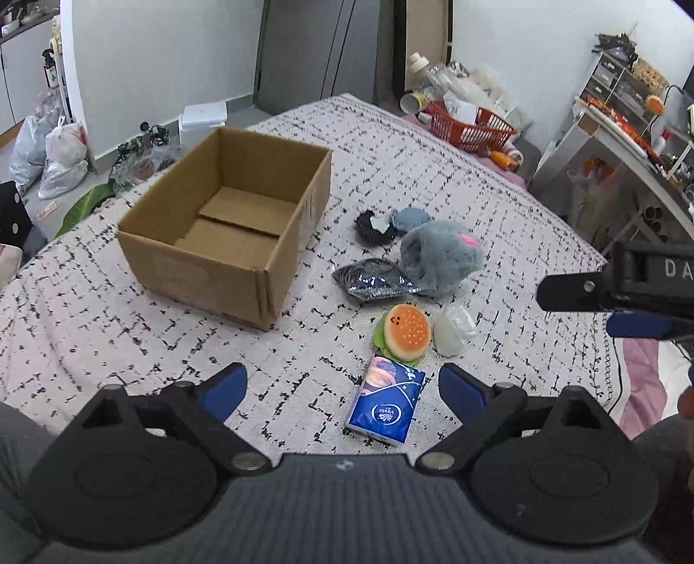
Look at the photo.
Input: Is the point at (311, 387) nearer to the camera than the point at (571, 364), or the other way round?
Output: the point at (311, 387)
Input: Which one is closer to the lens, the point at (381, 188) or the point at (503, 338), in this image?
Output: the point at (503, 338)
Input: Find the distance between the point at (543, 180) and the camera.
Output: roughly 66.9cm
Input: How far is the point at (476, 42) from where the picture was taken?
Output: roughly 76.3cm
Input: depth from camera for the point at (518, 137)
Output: roughly 84.0cm
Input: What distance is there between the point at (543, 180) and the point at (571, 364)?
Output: roughly 54.0cm
